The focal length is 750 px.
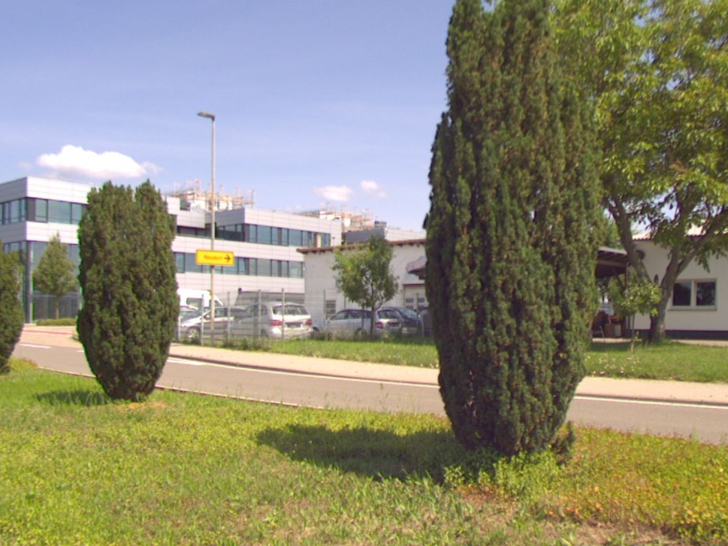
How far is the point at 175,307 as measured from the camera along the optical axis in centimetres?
1115

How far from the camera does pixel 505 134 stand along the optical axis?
573cm

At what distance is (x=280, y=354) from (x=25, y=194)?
64615mm

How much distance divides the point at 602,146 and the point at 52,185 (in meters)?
81.9

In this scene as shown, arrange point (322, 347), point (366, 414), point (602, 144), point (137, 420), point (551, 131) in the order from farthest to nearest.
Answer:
point (322, 347)
point (366, 414)
point (137, 420)
point (602, 144)
point (551, 131)

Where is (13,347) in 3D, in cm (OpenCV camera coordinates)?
(-756, 158, 1655)

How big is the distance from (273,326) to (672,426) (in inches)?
668

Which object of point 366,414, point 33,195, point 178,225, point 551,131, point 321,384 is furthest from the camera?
point 33,195

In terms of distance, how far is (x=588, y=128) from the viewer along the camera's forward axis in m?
5.89

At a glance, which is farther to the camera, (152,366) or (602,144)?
(152,366)

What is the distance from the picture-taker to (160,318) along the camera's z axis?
10.9 m

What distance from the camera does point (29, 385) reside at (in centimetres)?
1542

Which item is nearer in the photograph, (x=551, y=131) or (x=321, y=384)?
(x=551, y=131)

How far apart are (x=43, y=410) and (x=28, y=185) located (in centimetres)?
7420

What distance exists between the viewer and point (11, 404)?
12142 millimetres

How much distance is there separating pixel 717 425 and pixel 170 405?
304 inches

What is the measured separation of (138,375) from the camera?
427 inches

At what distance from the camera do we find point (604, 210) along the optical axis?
19.6 ft

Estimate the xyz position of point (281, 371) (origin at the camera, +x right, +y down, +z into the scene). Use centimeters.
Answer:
(-199, 233, 1818)

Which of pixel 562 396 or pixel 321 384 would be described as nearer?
pixel 562 396

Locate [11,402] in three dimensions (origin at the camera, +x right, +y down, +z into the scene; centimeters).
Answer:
(-566, 204, 1231)

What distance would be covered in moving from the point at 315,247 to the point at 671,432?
165ft

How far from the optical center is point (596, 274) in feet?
19.3
